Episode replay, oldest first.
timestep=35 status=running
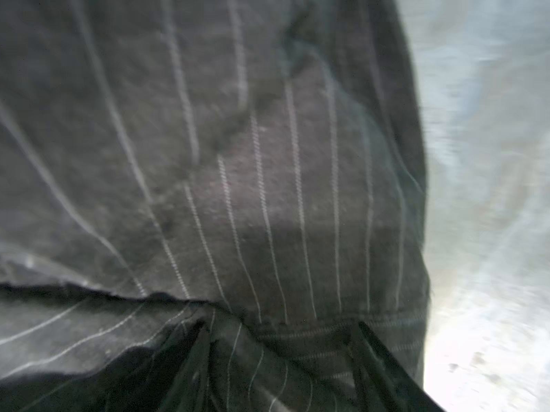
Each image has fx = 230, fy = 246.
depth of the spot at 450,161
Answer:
4.0 inches
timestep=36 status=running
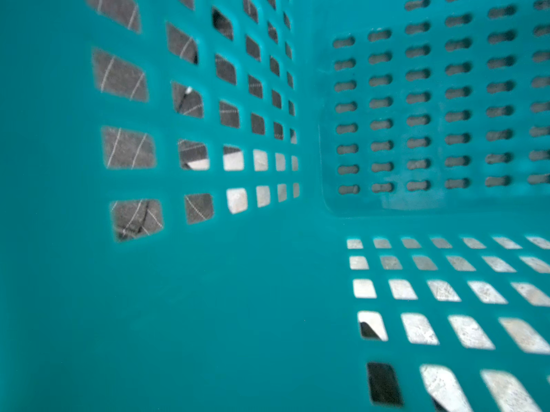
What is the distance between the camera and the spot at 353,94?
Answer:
4.8 inches
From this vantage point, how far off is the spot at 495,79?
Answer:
4.1 inches
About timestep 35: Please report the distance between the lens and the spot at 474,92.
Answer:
3.9 inches
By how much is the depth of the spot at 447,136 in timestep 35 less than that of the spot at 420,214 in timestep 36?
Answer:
0.8 inches
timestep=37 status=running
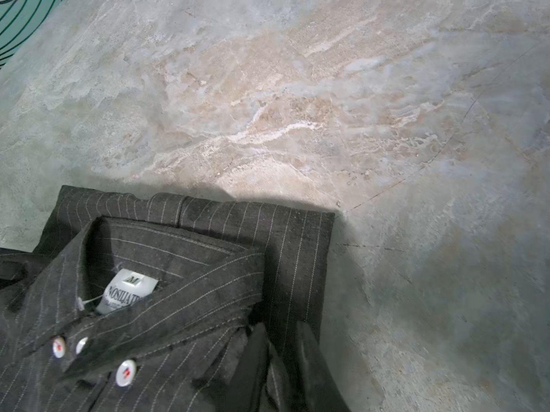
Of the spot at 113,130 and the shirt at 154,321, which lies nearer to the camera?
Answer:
the shirt at 154,321
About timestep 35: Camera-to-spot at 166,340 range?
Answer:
3.4 inches
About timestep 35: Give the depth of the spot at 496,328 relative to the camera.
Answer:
4.4 inches
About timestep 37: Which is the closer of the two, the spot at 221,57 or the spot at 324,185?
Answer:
the spot at 324,185
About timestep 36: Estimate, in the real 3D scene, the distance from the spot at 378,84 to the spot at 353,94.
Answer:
0.5 inches
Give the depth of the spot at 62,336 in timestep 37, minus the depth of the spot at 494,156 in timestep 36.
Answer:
1.5 inches
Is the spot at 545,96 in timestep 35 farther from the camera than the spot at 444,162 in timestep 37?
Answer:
no
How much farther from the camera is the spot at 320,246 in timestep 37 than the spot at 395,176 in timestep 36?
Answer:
1.3 inches
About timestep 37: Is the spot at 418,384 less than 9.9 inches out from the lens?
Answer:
yes
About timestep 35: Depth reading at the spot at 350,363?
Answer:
3.7 inches
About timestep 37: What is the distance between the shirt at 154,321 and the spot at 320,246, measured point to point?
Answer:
4.4 inches
